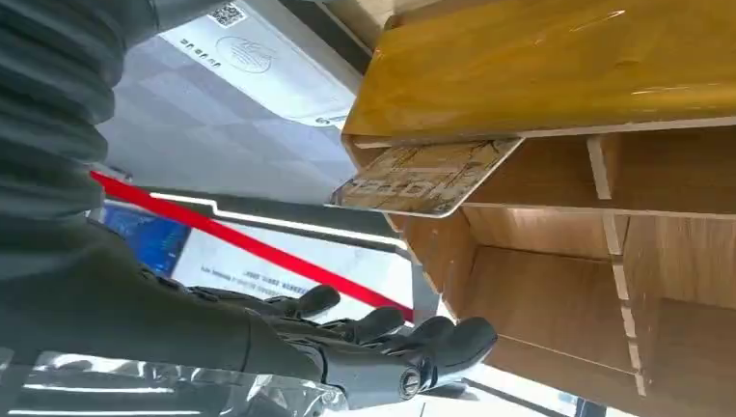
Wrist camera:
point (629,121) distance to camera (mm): 104
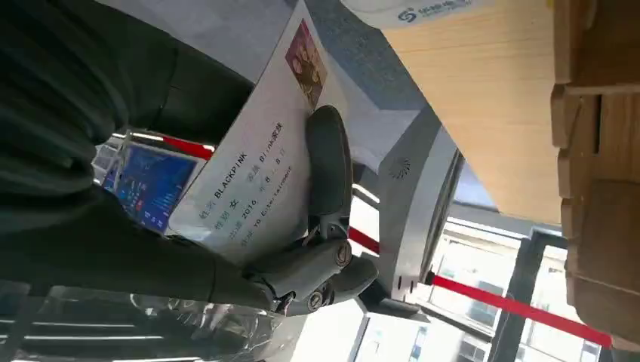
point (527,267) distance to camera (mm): 2879
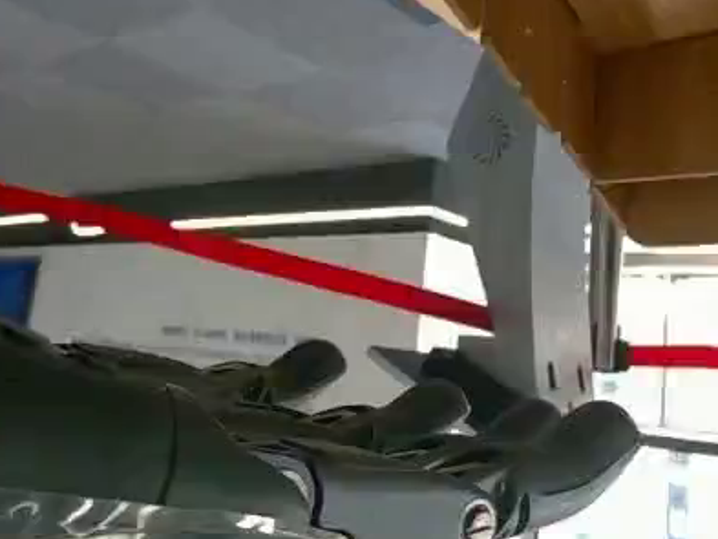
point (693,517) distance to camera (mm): 3355
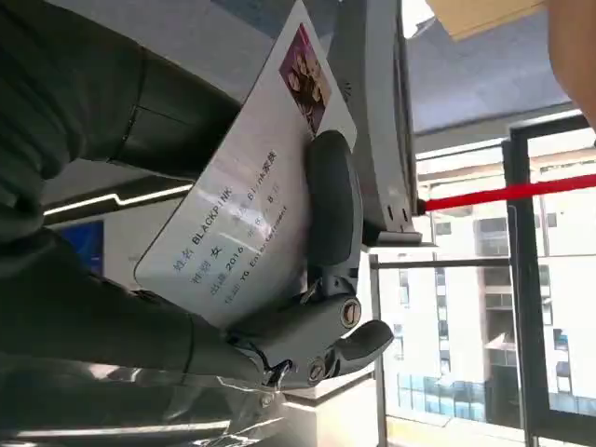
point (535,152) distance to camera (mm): 3126
